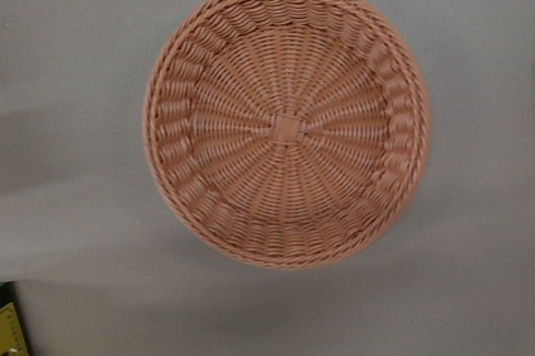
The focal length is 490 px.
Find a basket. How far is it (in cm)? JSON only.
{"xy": [285, 104], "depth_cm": 53.9}
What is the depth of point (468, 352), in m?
0.620
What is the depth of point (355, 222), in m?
0.547
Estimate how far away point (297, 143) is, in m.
0.550
